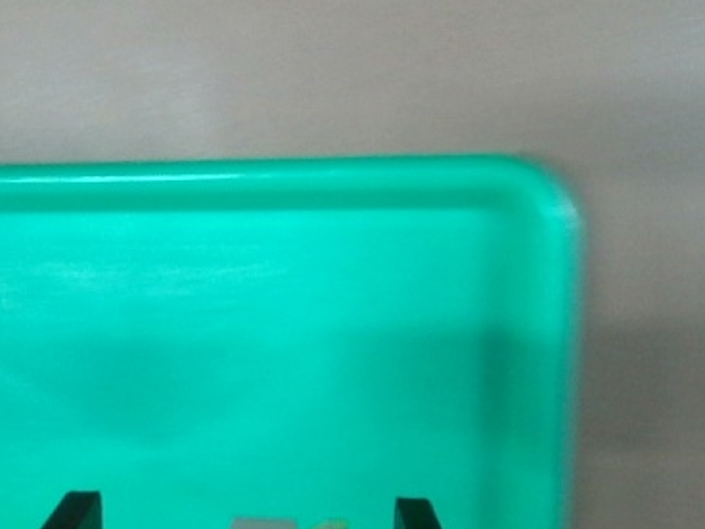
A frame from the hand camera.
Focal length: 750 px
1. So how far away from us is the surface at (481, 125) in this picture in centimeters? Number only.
28.4
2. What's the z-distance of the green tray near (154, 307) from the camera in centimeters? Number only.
30.4
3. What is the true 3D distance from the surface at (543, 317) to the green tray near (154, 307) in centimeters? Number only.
15.4
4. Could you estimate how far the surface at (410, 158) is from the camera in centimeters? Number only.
26.7
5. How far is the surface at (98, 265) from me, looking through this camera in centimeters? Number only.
30.2
